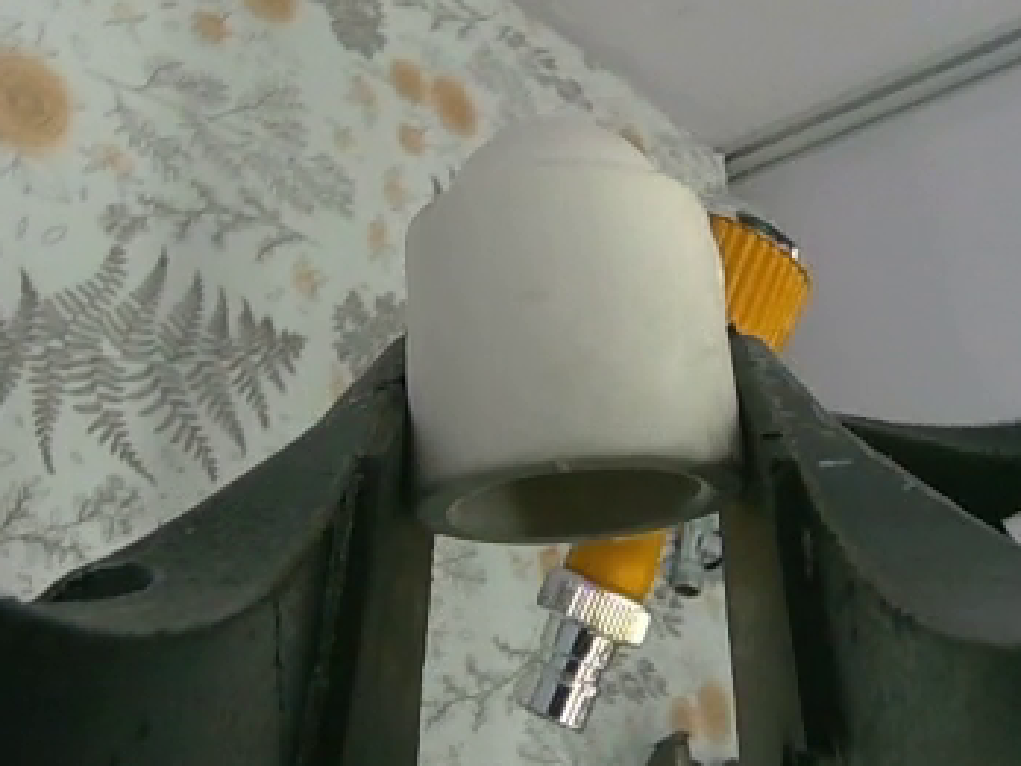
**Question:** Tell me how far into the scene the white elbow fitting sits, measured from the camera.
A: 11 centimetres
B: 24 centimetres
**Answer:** A

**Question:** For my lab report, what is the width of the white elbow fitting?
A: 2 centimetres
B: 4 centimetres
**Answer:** B

